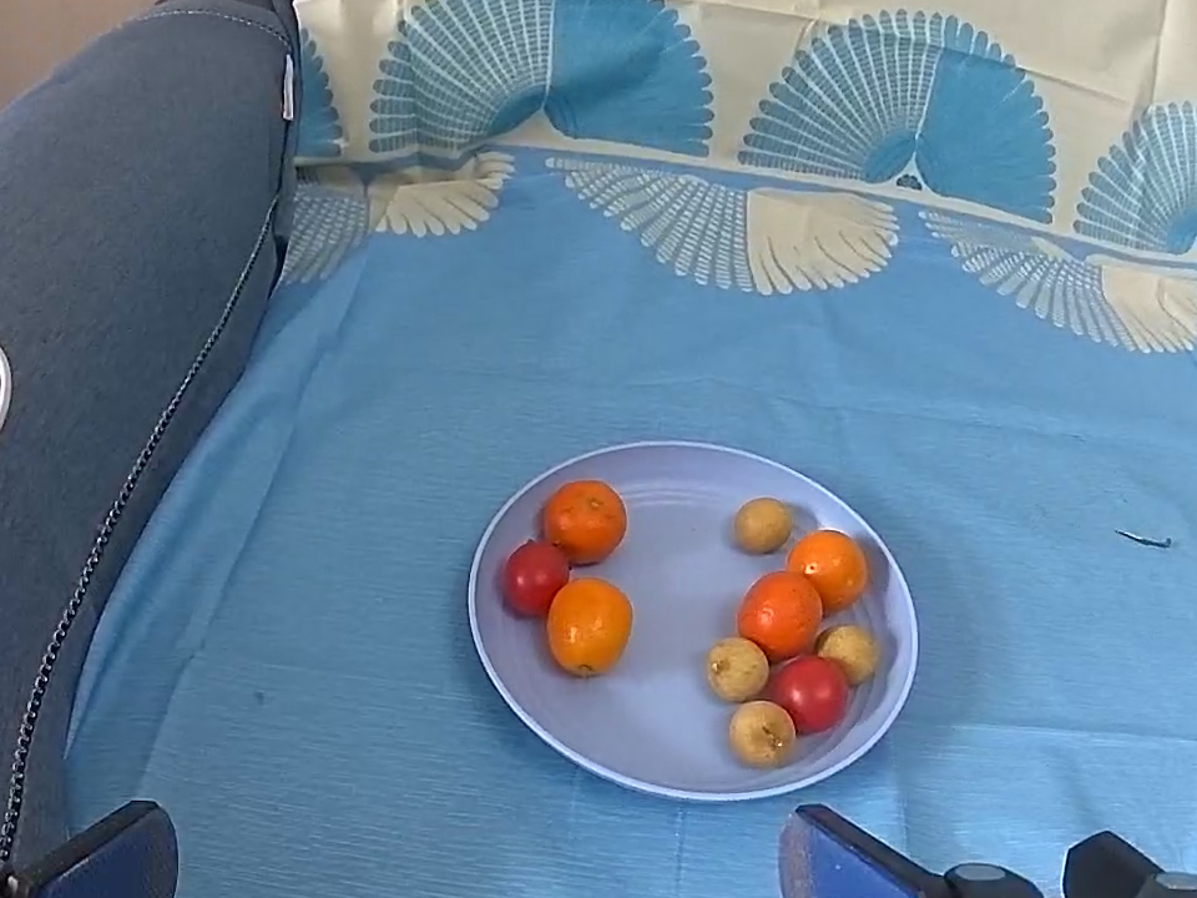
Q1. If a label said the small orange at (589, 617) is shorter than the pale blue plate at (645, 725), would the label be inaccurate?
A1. No.

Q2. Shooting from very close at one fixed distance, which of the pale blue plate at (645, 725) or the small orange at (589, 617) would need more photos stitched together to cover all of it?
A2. The pale blue plate.

